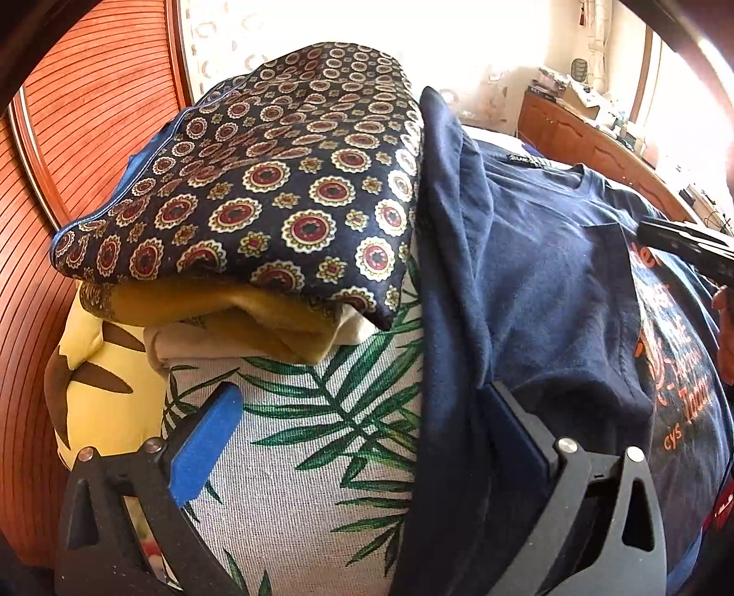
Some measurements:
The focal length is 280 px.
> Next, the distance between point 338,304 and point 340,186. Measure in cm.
4.0
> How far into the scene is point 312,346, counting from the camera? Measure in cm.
10.2
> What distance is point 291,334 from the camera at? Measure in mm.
96
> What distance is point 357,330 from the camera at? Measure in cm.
12.1
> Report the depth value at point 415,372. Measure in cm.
11.9
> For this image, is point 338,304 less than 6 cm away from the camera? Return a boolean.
false
